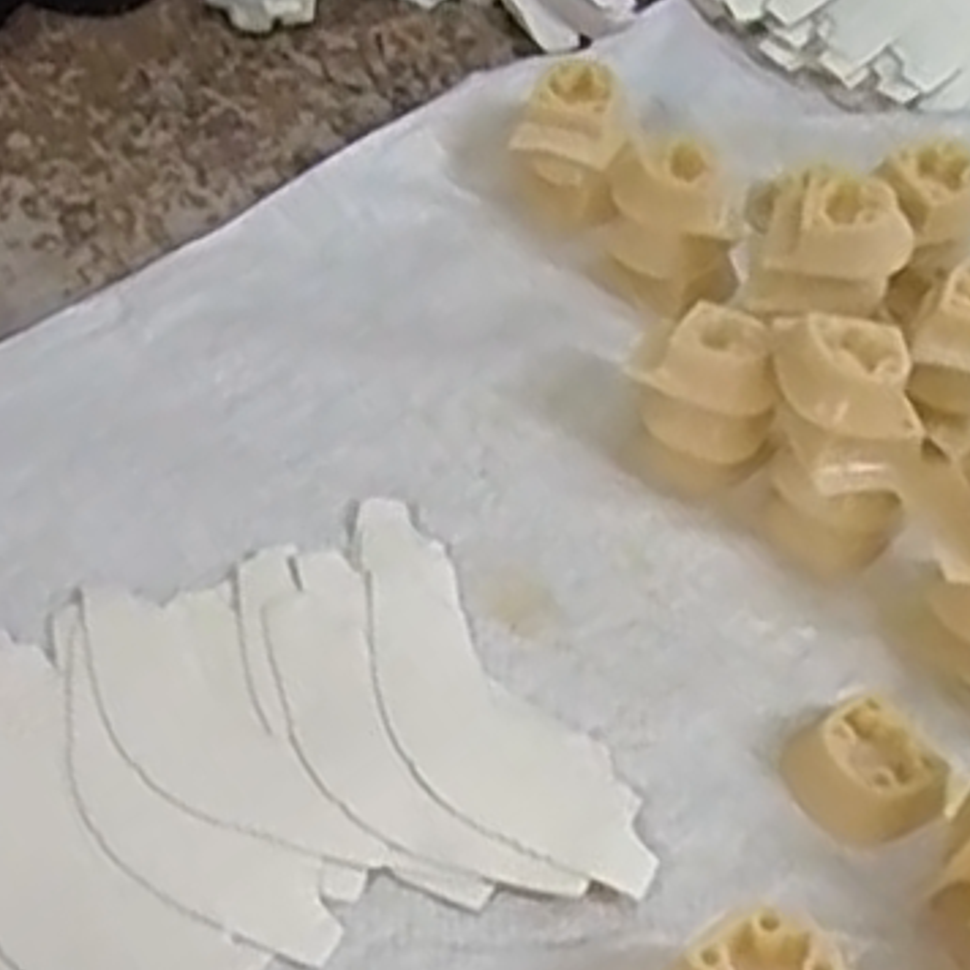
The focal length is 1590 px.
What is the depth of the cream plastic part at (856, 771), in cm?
43.8
